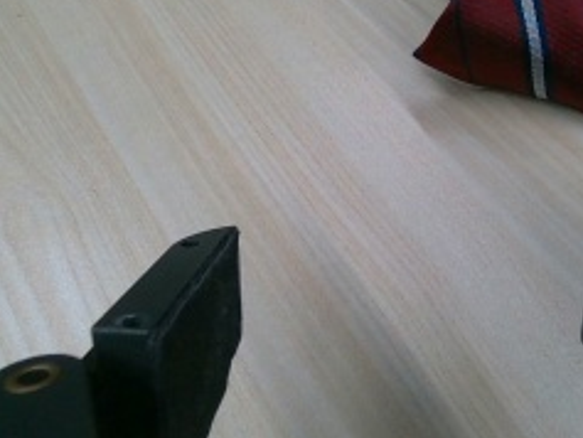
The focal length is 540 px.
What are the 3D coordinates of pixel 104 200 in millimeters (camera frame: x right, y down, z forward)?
(-56, -6, 171)

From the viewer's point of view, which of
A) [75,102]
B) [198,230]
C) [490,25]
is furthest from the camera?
[75,102]

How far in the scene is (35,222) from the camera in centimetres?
17.2

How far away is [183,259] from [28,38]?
0.508 feet

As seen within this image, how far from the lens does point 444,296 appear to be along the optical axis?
14.5cm

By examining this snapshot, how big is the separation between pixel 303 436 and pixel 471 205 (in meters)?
0.080

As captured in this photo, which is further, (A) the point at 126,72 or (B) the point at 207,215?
(A) the point at 126,72

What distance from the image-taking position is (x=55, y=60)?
19.6 centimetres

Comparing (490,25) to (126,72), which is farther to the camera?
(126,72)

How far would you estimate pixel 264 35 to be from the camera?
18.8cm

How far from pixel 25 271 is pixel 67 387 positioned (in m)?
0.113

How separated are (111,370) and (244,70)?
135 mm

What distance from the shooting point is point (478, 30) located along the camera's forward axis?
145mm

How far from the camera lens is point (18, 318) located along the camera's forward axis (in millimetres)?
160

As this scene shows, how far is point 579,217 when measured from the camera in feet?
0.483

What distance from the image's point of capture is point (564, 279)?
0.141m

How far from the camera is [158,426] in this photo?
6.9cm

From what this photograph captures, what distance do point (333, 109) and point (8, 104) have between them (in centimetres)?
10.8

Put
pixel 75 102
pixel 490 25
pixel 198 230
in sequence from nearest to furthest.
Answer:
pixel 490 25
pixel 198 230
pixel 75 102

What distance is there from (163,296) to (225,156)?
0.102 meters

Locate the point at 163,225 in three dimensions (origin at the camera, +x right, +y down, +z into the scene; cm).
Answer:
(-3.7, 0.2, 16.5)

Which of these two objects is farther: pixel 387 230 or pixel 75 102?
pixel 75 102

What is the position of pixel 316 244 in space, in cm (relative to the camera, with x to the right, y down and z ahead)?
(0.8, 0.8, 15.6)
